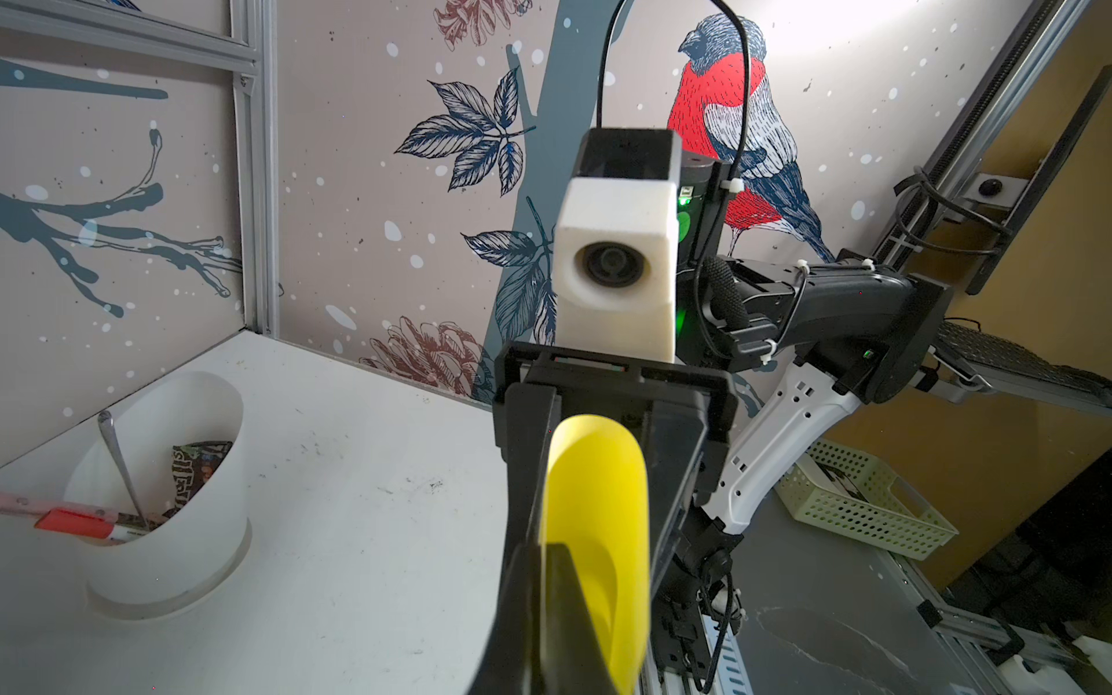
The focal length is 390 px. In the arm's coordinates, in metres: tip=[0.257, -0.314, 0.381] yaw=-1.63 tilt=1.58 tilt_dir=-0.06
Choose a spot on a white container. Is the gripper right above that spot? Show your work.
White container: at (148, 575)
Where the gripper would land: below the picture
Offset right in the picture ~ -0.261 m
Offset up in the picture ~ 0.145 m
Picture right, in the arm's axes = (cos(yaw), sin(yaw)) = (cos(-1.63), sin(-1.63)) = (-0.059, -0.998)
Picture up, in the arm's axes = (-sin(yaw), cos(yaw)) = (0.998, -0.059)
Move = offset right * picture right + offset up * picture up = -0.261 * (-0.059, -0.998) + 0.145 * (0.998, -0.059) = (0.160, 0.252) m
Goal = tip + move = (0.257, -0.314) + (0.160, 0.252) = (0.417, -0.062) m
Length of the move = sqrt(0.160**2 + 0.252**2) = 0.299 m
Lined up (within 0.02 m)? 0.299 >= 0.02, so no
